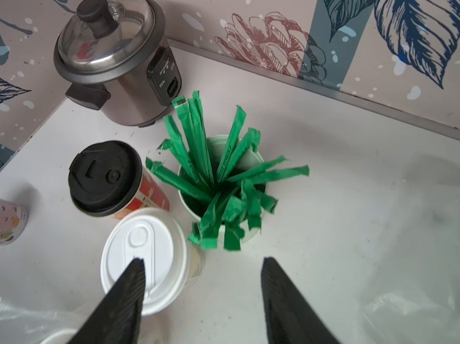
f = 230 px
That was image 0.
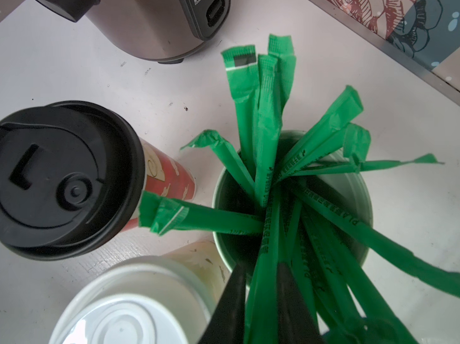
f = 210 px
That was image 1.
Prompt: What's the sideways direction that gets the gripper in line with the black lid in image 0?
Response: left

